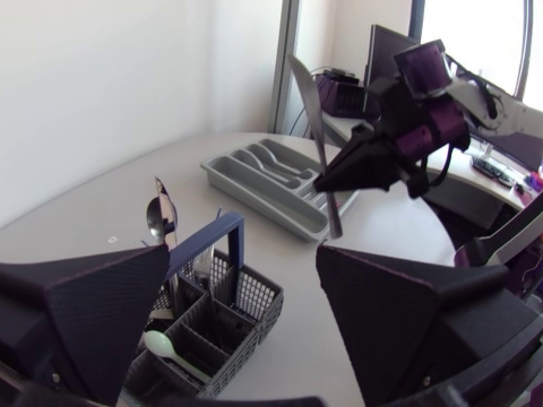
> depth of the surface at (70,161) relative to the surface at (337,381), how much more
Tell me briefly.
306mm farther.
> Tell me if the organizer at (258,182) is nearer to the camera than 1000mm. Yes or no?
Yes.
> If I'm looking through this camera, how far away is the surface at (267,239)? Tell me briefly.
It's roughly 571mm from the lens.
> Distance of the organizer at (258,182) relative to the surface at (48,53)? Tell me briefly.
657mm or so.
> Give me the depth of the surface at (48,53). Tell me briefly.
Roughly 367mm.
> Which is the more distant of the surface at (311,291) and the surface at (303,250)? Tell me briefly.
The surface at (303,250) is the farther one.
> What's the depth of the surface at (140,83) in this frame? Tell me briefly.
622mm from the camera.
